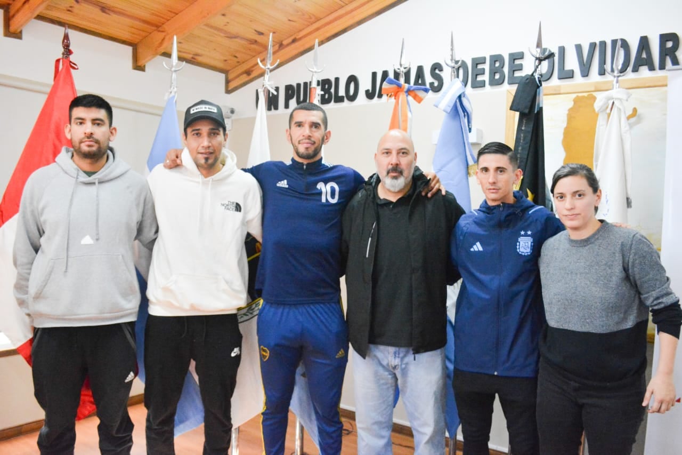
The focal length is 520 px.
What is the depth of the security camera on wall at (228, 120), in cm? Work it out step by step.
Opposite edges: (224, 105), (230, 131)
Actual size: about 23.6 cm
Apparent size = sqrt((230 - 224)^2 + (131 - 105)^2) = 27 px
Depth = focal length * actual size / apparent size = 520 * 23.6 / 27 = 454.5 cm
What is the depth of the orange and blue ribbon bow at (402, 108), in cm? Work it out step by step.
Opposite edges: (402, 82), (390, 130)
Actual size: about 27.9 cm
Apparent size = sqrt((402 - 390)^2 + (130 - 82)^2) = 49 px
Depth = focal length * actual size / apparent size = 520 * 27.9 / 49 = 296.1 cm
